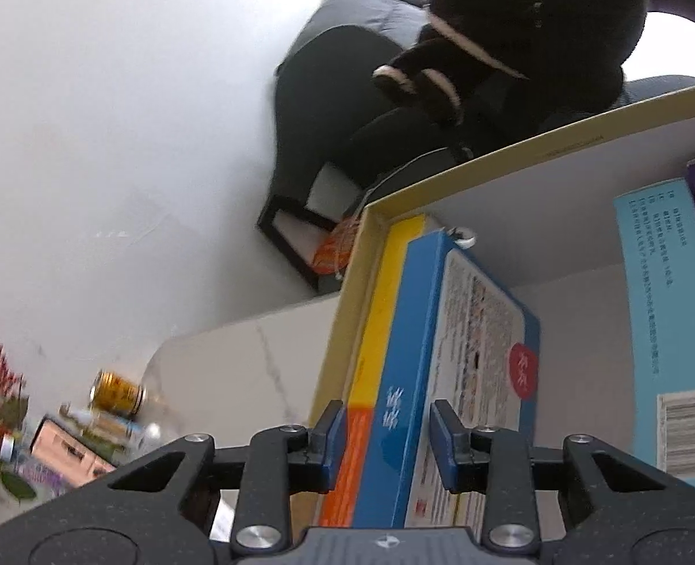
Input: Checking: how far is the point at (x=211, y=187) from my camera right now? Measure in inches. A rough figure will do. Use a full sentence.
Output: The point at (x=211, y=187) appears at a camera distance of 38 inches.
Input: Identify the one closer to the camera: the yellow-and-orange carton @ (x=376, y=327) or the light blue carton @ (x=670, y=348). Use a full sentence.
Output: Of the yellow-and-orange carton @ (x=376, y=327) and the light blue carton @ (x=670, y=348), the camera is closer to the light blue carton.
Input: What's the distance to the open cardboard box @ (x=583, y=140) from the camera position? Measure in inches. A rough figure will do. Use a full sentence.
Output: The depth of the open cardboard box @ (x=583, y=140) is 6 inches.
